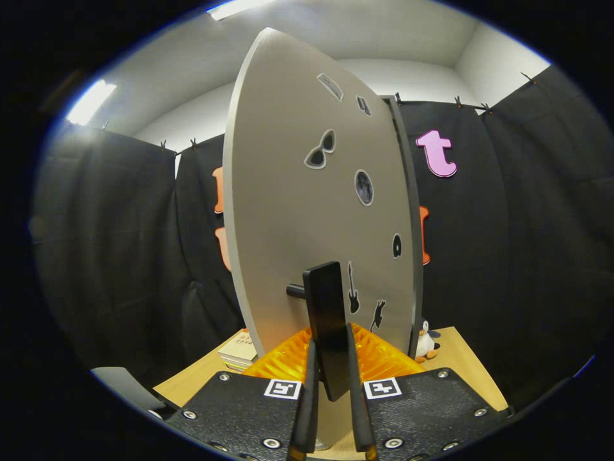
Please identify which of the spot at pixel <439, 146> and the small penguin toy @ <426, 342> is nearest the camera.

small penguin toy @ <426, 342>

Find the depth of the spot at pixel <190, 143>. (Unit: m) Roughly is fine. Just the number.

1.19

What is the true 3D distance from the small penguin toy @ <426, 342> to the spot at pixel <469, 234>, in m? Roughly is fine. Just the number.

0.62

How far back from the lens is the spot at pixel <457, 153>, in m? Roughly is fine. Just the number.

0.79

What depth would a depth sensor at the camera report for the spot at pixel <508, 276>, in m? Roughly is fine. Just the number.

0.70

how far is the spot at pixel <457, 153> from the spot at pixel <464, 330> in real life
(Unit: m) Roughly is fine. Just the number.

1.10

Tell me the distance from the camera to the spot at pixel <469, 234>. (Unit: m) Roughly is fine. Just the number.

0.79

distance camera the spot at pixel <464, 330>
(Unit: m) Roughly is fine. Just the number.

0.77

